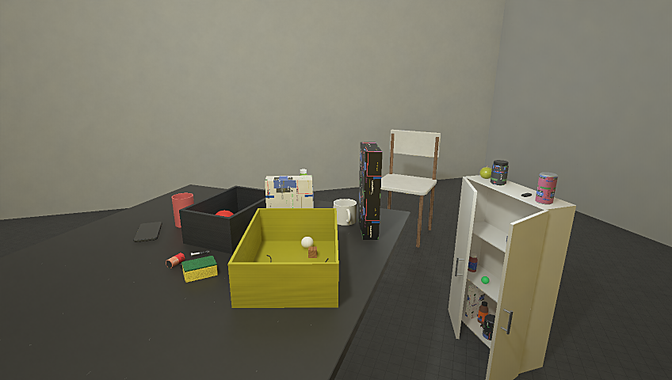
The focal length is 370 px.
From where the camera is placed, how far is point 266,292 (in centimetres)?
90.2

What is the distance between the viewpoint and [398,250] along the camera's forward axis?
290.3 cm

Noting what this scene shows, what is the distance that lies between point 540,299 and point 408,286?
909 millimetres

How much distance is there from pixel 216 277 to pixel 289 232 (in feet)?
0.967

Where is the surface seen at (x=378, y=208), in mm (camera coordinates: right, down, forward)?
(142, 62, 1256)

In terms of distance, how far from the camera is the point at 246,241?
1.036m

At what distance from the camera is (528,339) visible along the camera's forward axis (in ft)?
5.476

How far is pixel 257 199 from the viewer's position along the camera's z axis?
1.445 metres

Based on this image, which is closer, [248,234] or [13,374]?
[13,374]

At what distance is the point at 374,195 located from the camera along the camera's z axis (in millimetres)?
1242

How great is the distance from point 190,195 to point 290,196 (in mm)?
422

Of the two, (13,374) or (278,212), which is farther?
(278,212)

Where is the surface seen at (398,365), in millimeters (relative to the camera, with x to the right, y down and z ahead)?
(293, 827, 1763)

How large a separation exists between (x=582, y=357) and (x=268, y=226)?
1679 millimetres

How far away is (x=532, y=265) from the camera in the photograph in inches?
58.96

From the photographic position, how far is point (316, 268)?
88.4 centimetres

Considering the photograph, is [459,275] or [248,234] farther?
[459,275]
